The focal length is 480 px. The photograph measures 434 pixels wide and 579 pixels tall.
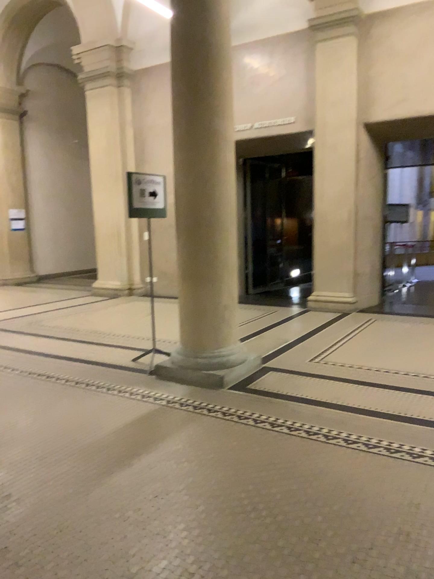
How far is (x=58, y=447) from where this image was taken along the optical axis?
288cm

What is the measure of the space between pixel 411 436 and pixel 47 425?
7.64ft

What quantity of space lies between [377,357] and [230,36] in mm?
3092

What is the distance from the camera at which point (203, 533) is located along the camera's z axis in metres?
2.07

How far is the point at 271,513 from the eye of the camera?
219 cm

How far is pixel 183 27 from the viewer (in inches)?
148

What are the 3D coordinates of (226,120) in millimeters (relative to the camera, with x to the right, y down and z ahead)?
(82, -1333, 3934)

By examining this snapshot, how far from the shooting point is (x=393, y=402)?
3.45m

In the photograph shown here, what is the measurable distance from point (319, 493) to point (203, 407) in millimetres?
1286

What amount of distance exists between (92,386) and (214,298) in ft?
4.07

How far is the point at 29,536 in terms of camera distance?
2.08 metres

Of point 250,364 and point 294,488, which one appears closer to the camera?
point 294,488

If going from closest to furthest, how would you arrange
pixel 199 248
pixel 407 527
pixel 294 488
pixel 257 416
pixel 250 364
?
pixel 407 527 → pixel 294 488 → pixel 257 416 → pixel 199 248 → pixel 250 364

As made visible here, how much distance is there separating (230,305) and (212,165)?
1.18 meters

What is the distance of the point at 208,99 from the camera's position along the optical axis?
12.7 feet

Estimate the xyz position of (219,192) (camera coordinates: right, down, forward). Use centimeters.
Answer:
(3, -75, 397)

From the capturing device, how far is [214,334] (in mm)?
4148

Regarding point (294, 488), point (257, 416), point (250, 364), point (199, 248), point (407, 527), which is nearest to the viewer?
point (407, 527)

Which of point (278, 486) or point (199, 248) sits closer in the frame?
point (278, 486)

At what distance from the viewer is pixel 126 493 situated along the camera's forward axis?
2389 mm

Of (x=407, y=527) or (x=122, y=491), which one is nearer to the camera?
(x=407, y=527)

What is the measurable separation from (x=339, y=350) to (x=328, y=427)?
176cm

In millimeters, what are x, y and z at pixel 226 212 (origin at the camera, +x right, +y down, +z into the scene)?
(83, -588, 4016)
